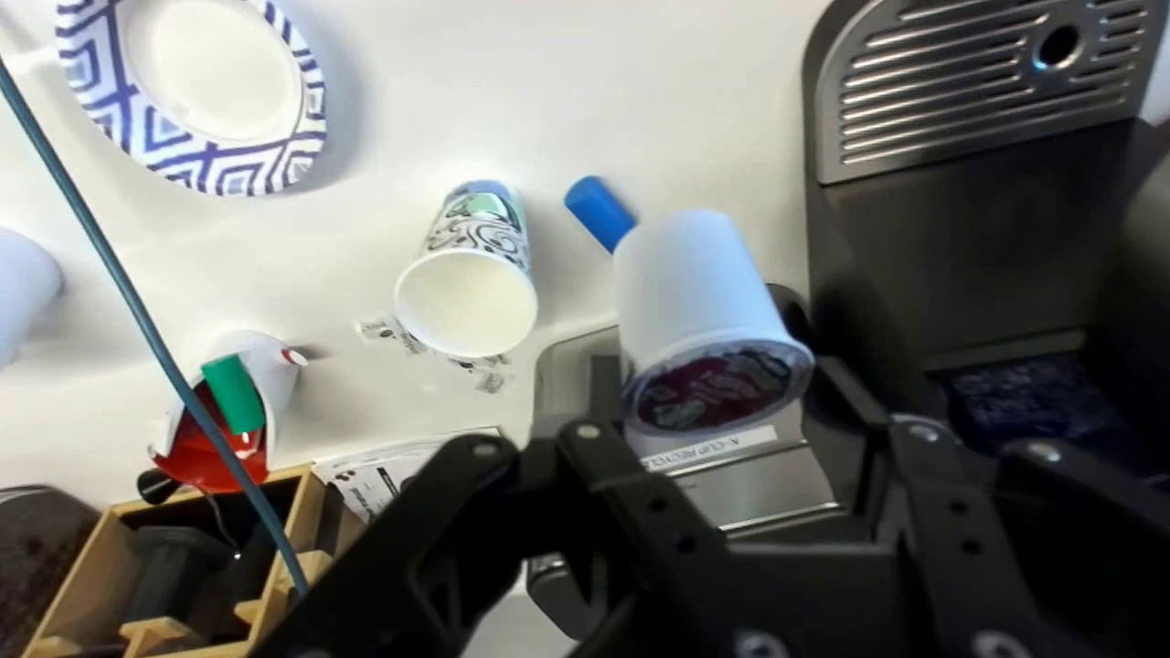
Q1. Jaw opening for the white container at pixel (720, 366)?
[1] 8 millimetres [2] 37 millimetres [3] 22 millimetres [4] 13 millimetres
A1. [2]

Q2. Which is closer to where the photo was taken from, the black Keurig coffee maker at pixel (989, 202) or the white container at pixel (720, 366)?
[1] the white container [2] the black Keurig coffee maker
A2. [1]

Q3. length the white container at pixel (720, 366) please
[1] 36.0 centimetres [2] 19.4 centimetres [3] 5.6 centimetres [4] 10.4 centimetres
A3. [3]

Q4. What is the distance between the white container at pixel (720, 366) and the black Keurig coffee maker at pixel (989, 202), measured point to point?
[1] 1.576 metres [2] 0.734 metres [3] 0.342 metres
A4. [3]

